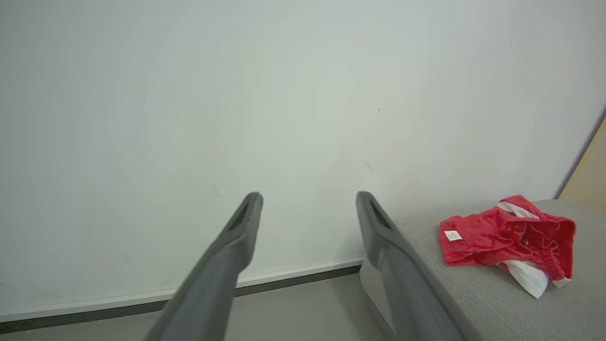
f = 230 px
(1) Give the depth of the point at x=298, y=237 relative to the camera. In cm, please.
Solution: Around 72.4 cm.
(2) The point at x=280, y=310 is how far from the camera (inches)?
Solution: Around 27.9 in.
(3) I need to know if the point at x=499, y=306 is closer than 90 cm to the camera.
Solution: yes
